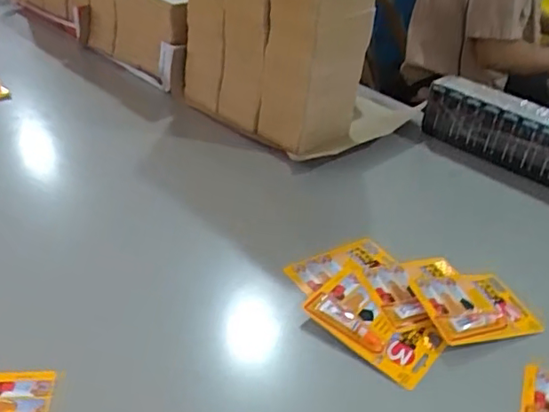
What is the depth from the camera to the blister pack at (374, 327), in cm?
72.4
